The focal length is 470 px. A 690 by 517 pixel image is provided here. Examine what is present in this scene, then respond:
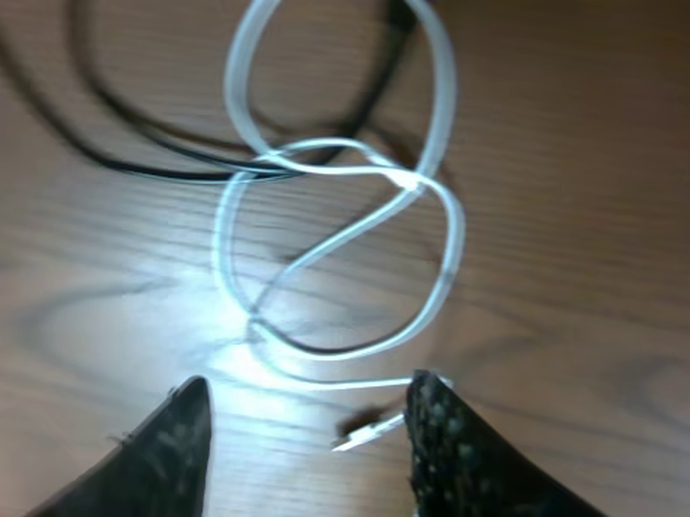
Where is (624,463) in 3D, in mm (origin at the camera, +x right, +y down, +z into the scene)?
(162, 120, 287)

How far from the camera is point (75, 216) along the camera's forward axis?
0.221 m

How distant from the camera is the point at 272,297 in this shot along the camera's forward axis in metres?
0.241

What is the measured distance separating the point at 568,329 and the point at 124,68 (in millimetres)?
254

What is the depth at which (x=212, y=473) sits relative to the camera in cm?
27.7

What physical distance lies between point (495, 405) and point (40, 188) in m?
0.266

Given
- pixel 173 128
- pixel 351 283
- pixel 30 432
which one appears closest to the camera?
pixel 173 128

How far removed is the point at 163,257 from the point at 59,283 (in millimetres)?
59

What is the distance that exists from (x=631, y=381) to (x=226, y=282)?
22.5cm

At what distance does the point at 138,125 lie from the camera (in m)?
0.208

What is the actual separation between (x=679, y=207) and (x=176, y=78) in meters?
0.243

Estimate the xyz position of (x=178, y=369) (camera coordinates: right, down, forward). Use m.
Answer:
(-0.093, 0.062, 0.252)

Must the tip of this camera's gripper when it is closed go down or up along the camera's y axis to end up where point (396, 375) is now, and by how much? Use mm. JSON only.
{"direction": "down", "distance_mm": 30}

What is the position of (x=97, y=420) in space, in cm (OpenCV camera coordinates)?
(-14.6, 9.5, 26.1)

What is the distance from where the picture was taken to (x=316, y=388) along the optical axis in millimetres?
260

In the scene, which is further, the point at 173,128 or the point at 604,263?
the point at 604,263

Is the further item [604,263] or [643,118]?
[604,263]

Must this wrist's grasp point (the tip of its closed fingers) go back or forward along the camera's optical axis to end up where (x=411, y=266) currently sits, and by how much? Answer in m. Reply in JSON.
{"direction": "forward", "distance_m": 0.144}

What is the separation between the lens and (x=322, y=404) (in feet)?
0.865

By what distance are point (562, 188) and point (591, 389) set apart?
0.117 metres

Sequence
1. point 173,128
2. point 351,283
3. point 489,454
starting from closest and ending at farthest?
point 489,454, point 173,128, point 351,283

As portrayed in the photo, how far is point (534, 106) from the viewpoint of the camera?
216 millimetres

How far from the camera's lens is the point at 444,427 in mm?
77

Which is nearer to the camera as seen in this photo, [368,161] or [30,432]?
[368,161]

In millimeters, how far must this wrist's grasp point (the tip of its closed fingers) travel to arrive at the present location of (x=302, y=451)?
198

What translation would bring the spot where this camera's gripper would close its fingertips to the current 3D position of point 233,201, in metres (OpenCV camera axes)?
(-0.045, -0.062, 0.128)

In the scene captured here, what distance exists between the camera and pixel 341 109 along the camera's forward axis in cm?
21.1
